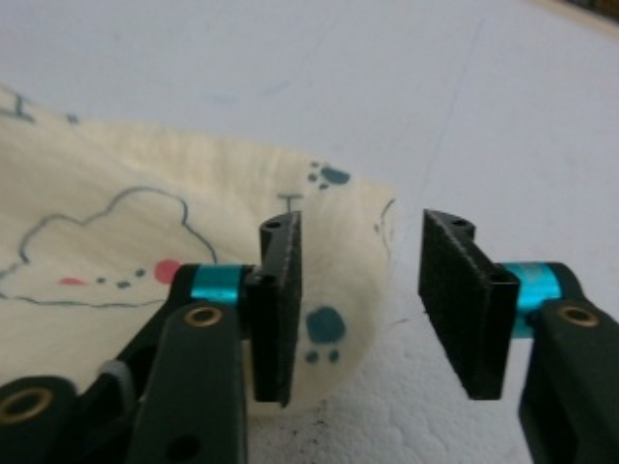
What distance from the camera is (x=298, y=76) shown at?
7.50 inches

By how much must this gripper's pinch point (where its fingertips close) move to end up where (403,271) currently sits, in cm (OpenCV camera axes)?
(2.1, 0.7, 3.3)

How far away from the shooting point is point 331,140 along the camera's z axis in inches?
6.79

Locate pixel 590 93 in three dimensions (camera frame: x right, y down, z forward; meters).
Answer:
(0.156, -0.076, 0.227)

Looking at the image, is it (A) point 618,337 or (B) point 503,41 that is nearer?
(A) point 618,337

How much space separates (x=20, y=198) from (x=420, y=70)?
0.180m

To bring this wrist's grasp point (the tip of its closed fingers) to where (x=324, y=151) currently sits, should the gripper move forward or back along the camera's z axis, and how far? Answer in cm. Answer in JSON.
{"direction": "forward", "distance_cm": 5.6}

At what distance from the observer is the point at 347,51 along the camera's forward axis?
0.207 metres

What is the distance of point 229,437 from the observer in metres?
0.045

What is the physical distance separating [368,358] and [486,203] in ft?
0.278

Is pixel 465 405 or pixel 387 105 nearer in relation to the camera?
pixel 465 405

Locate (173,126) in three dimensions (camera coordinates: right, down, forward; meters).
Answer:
(-0.052, -0.040, 0.161)

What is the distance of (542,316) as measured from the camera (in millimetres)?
68

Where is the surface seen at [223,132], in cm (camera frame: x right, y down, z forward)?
(-3.3, -3.9, 16.5)

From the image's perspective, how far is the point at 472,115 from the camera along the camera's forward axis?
0.649 ft

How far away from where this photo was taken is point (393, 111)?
18.9 cm

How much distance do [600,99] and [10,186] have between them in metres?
0.270

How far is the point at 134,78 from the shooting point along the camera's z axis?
6.78 inches

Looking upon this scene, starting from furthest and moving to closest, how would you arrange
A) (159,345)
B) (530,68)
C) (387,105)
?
(530,68) > (387,105) > (159,345)

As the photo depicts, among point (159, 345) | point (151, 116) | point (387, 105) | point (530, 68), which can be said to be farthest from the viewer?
point (530, 68)

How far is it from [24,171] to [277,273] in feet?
0.259

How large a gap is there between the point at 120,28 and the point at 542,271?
194mm

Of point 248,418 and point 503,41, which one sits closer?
point 248,418

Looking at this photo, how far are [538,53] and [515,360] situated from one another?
198mm

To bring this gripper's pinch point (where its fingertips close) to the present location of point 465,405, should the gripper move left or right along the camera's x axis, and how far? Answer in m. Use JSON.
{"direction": "right", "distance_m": 0.035}

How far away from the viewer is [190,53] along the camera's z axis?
0.610ft

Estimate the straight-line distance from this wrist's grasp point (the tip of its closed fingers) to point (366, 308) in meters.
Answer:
0.025
